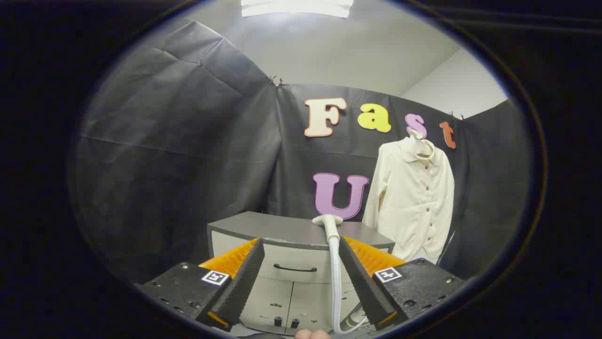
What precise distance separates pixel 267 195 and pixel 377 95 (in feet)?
3.624

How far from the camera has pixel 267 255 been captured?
0.319 metres

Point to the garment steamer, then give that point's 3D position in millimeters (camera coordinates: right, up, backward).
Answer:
(329,223), at (71, -152, -404)

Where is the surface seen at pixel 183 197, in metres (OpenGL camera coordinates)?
(-0.416, -0.087, -0.404)

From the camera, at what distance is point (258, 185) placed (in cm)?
69.5

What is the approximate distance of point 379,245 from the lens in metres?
0.317

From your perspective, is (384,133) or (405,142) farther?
(384,133)

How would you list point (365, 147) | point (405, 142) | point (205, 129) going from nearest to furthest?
point (205, 129)
point (405, 142)
point (365, 147)

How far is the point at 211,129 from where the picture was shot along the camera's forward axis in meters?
0.491

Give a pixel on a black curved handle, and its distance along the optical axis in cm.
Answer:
[295,269], 30.0 cm

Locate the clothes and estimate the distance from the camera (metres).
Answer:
(414, 202), 0.458 metres

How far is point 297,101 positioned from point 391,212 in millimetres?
913

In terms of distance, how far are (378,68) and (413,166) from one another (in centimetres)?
223.9

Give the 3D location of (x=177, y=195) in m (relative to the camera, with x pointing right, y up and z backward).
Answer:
(-0.426, -0.074, -0.382)

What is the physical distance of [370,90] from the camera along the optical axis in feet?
3.044

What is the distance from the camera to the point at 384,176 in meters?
0.498

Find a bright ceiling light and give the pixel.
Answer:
(296,7)

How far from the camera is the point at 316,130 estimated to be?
880 millimetres

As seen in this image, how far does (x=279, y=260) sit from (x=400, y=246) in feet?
1.372

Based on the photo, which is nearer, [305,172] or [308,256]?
[308,256]

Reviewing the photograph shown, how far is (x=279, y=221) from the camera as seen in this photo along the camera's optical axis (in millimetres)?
523
